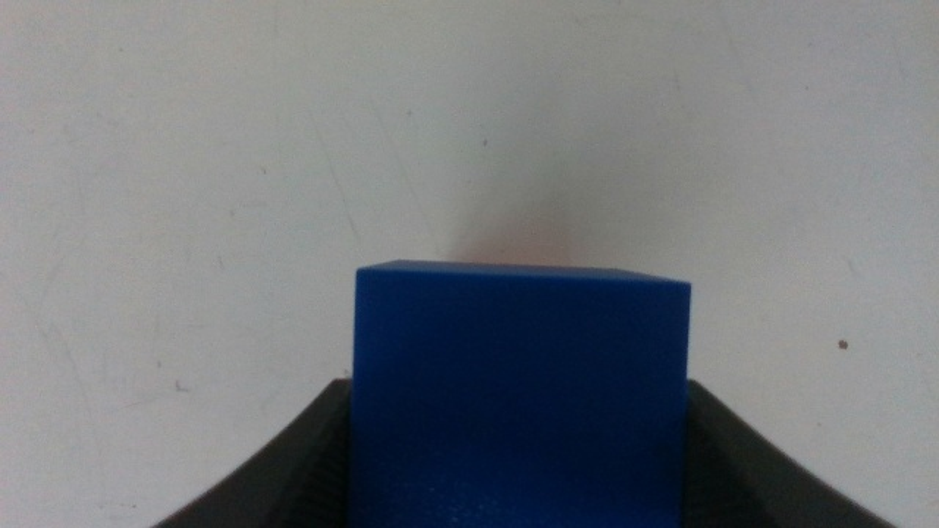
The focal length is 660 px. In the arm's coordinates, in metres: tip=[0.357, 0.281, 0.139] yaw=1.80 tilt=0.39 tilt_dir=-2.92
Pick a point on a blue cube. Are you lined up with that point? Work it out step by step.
Blue cube: pixel (521, 389)
Spot straight below the gripper: (500, 446)
Error right in the image: about 0.003 m
Error up in the image: about 0.012 m
Image right, in the arm's axes = (cos(yaw), sin(yaw)) = (cos(1.80), sin(1.80)) = (-0.227, 0.974)
Image up, in the arm's axes = (-sin(yaw), cos(yaw)) = (-0.974, -0.227)
Move = error right * image right + error up * image up = 0.003 * (-0.227, 0.974) + 0.012 * (-0.974, -0.227) = (-0.012, 0.000) m
New position = tip + move = (0.357, 0.281) + (-0.012, 0.000) = (0.345, 0.281) m
Length of the move = sqrt((-0.012)^2 + 0.000^2) = 0.012 m
Lined up (within 0.02 m)? 0.012 < 0.02, so yes
